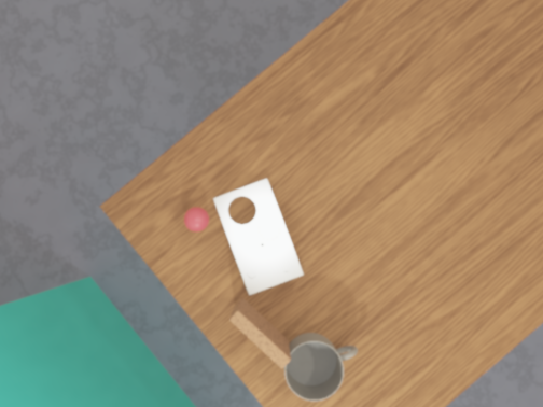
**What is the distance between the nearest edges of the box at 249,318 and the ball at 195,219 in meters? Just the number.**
0.136

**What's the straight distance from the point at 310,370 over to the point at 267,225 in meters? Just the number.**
0.261

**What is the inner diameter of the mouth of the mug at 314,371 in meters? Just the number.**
0.091

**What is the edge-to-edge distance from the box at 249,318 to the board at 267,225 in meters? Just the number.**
0.012

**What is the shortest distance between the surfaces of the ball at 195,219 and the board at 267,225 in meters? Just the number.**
0.019

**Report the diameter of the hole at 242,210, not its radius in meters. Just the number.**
0.051

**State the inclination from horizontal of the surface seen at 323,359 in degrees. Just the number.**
0

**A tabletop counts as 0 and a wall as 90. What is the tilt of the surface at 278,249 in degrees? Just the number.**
0

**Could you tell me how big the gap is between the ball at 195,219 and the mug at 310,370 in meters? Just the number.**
0.245

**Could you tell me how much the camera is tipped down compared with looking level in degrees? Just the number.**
89

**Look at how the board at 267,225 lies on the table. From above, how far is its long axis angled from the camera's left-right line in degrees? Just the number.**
69

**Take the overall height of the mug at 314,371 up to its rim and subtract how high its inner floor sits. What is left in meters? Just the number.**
0.077

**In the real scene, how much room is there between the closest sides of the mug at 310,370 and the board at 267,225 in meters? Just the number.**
0.095

